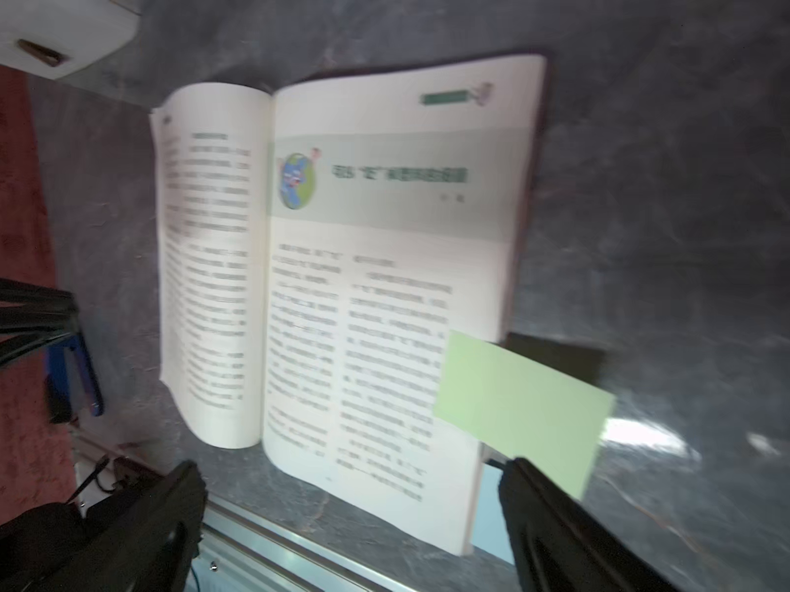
(1) Exceeds 8 cm in width: the green sticky note? (Y/N)
Solution: N.
(2) Could you estimate how far the green sticky note is from the camera? Reply in plain English.
Solution: From the viewpoint of this photo, the green sticky note is 17.8 cm away.
